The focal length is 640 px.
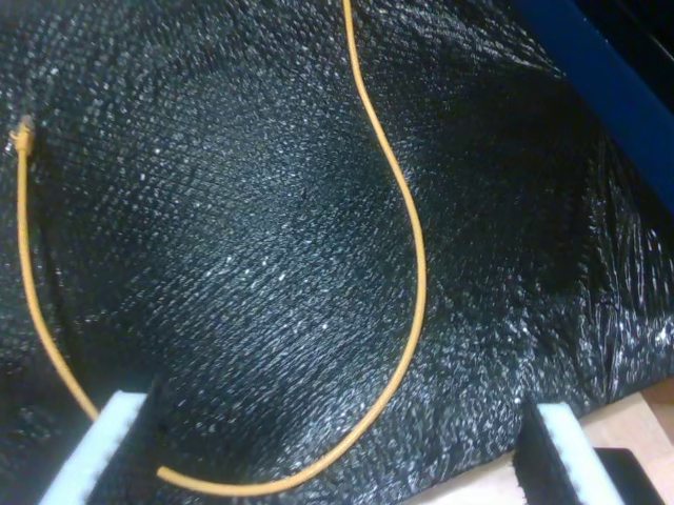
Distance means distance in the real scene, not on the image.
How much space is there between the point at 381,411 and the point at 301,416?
5.3 centimetres

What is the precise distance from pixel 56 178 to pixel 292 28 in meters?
0.244

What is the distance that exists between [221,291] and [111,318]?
3.18 inches

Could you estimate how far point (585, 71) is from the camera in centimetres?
60.4

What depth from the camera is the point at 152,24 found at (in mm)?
595

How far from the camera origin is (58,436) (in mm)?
430

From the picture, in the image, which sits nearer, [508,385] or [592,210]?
[508,385]

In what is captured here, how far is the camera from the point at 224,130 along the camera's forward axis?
540 millimetres

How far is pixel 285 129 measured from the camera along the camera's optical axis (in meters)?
0.538

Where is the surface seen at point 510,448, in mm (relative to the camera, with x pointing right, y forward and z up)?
(104, 408, -126)

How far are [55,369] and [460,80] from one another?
393 mm

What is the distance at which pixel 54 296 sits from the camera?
477 mm

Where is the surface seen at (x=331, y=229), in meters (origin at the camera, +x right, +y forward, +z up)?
(-0.011, 0.492, 0.016)

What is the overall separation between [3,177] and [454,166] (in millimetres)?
366

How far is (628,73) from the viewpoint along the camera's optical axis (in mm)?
563

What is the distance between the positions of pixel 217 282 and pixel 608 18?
425 millimetres

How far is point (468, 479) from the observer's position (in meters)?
0.421

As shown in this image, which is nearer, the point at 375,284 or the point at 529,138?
the point at 375,284

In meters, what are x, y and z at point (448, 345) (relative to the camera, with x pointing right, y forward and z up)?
(0.070, 0.439, -0.065)

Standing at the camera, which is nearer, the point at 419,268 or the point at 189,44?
the point at 419,268

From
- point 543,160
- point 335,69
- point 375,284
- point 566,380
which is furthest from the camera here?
point 335,69

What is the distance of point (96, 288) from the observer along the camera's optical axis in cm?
47.8

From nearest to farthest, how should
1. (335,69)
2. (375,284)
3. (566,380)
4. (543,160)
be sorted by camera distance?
(566,380) < (375,284) < (543,160) < (335,69)
